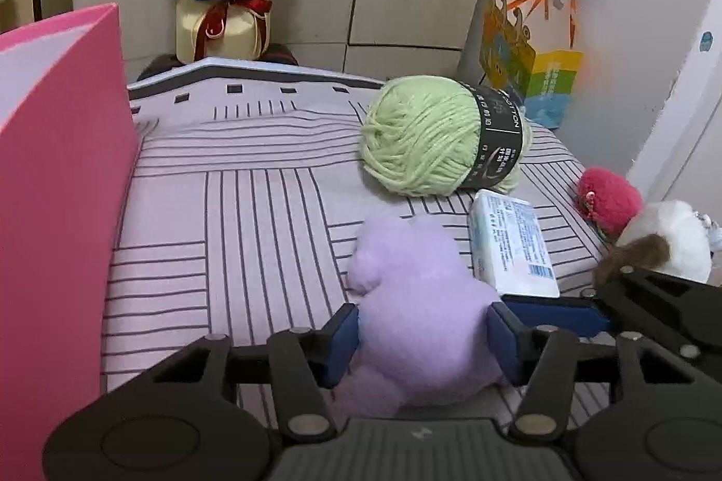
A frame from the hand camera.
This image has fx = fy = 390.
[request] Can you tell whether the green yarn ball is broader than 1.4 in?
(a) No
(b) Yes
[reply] b
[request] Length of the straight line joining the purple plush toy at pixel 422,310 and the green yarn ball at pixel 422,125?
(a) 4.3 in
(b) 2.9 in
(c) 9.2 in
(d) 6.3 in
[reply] a
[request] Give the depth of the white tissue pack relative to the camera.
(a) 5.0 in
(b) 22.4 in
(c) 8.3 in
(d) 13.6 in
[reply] c
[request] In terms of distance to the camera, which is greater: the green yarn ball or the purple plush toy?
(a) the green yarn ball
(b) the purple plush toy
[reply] a
